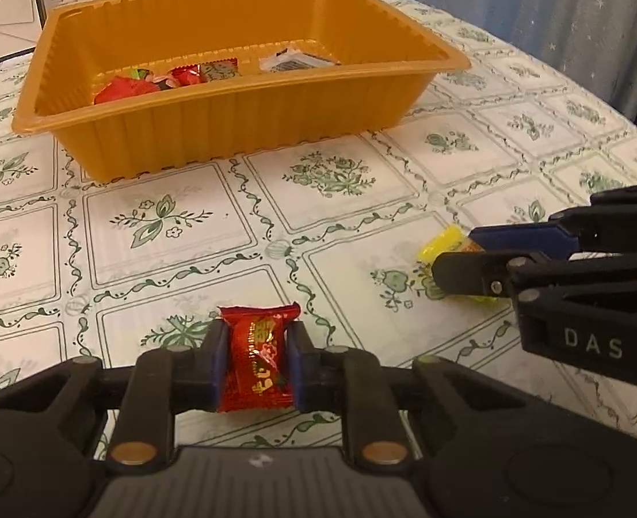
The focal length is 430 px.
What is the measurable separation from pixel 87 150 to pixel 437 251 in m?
0.187

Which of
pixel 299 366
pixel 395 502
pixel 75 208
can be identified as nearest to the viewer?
pixel 395 502

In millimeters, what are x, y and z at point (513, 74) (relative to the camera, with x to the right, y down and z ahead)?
(216, -190, 398)

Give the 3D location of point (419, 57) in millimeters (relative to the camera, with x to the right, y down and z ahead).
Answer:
(76, -141, 278)

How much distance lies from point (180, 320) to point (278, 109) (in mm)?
129

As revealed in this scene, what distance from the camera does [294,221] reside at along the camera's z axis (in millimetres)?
226

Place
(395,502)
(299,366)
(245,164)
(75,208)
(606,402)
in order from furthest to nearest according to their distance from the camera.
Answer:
(245,164) → (75,208) → (606,402) → (299,366) → (395,502)

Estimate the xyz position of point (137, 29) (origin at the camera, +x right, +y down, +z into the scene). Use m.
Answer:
(-0.154, -0.200, 0.311)

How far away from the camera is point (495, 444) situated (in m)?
0.063

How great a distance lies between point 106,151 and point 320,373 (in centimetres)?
17.9

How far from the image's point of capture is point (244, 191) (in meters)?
0.238

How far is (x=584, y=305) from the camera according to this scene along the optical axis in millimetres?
104

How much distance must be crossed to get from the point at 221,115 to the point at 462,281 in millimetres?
151

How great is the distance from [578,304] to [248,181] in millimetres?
188

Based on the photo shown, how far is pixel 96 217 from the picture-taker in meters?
0.215

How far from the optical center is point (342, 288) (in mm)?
200

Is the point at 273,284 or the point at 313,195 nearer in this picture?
the point at 273,284

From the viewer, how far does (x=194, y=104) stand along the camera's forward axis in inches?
8.03

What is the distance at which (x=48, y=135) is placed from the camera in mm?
261

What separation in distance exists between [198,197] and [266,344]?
0.120 m

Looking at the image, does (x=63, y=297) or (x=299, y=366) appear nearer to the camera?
(x=299, y=366)

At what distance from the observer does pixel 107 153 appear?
0.211m

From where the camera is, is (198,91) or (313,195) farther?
(313,195)
